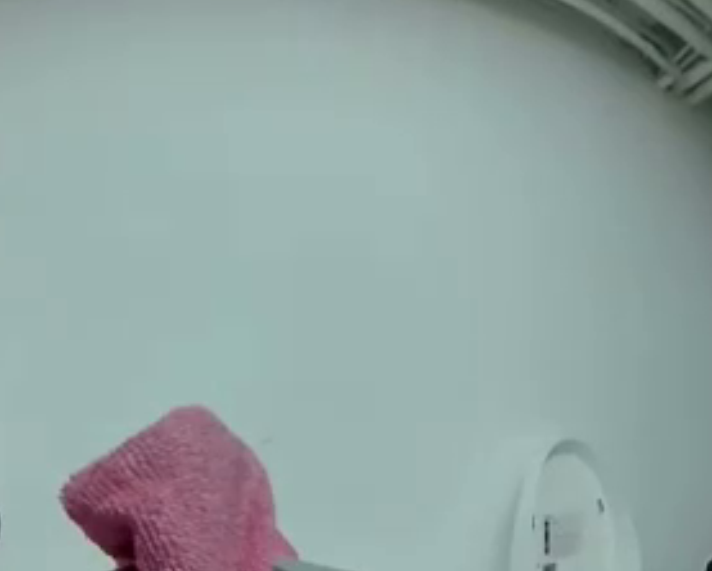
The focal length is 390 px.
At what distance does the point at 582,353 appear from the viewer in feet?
3.62

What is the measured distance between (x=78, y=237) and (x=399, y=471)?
895 mm

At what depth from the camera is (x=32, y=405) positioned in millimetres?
576

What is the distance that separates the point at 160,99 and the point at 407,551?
1.25 m

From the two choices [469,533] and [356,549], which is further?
[469,533]

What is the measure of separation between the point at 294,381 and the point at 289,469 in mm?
187

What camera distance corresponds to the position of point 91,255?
0.71 m

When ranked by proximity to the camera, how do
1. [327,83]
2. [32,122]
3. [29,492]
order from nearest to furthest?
[29,492] → [32,122] → [327,83]

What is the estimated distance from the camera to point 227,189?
0.87m

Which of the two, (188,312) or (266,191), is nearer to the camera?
(188,312)

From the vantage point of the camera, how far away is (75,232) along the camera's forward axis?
716mm

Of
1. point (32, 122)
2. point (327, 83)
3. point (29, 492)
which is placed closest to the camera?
point (29, 492)

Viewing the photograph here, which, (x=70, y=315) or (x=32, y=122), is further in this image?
(x=32, y=122)

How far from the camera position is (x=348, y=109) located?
3.429 ft

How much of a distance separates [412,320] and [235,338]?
0.41 m

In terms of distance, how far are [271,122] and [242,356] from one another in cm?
58.8

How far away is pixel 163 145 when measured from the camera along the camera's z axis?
0.85 metres

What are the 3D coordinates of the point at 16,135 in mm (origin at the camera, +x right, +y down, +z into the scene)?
(-795, -433, 725)

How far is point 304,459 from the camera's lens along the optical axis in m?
0.77

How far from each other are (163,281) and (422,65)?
99.1cm

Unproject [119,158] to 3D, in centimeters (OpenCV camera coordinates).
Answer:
(-52.6, -32.6, 80.1)

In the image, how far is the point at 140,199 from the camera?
79.1cm

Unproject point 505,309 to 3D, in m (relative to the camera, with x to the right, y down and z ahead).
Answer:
(0.382, 0.054, 1.037)
